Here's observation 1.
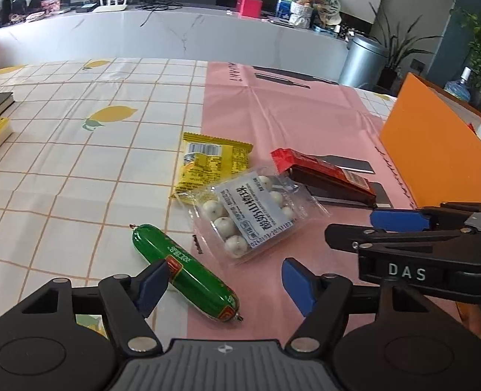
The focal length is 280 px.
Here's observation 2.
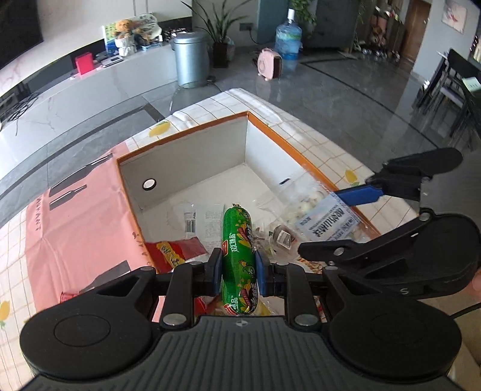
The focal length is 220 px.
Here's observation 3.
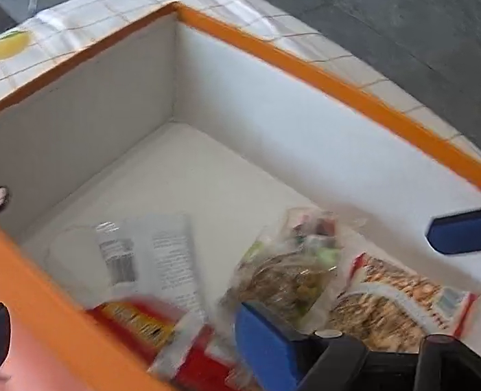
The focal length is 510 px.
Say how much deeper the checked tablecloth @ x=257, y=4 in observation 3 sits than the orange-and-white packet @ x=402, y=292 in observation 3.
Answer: 0.28 m
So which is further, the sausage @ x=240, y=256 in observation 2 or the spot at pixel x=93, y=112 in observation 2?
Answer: the spot at pixel x=93, y=112 in observation 2
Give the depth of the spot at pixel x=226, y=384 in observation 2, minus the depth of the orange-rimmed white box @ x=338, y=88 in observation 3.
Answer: -0.27 m
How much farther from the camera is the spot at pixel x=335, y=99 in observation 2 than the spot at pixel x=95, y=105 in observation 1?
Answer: 1.16 m
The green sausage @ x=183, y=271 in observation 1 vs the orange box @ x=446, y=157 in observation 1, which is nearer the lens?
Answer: the green sausage
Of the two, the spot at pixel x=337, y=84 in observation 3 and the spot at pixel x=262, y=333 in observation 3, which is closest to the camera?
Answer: the spot at pixel x=262, y=333 in observation 3
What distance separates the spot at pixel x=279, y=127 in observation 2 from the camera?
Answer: 0.48 m
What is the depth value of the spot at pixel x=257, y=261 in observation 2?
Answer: 0.13 m
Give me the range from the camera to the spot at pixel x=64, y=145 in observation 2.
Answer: 1.07 m
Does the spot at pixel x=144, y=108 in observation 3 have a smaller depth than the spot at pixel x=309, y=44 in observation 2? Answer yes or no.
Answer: yes
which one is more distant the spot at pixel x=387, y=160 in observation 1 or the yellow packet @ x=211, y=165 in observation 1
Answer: the spot at pixel x=387, y=160 in observation 1
